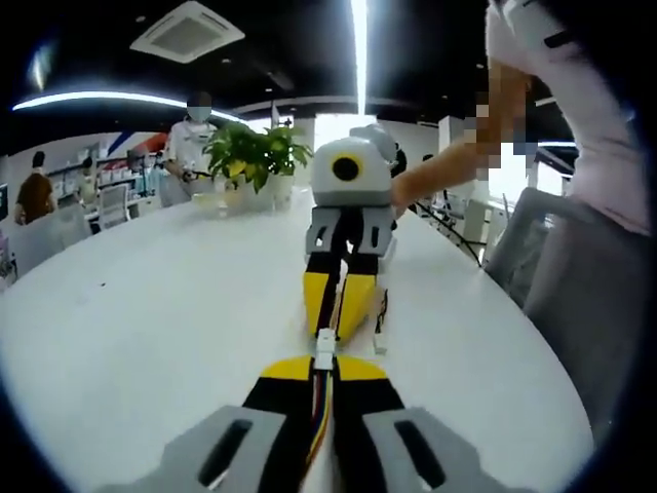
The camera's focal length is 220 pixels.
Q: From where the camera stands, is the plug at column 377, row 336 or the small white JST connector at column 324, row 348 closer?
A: the small white JST connector
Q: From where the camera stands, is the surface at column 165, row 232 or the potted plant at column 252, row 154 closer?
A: the surface at column 165, row 232
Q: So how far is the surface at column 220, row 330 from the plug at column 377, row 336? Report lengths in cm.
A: 13.6cm
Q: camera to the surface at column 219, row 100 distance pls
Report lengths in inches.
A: 152.9in
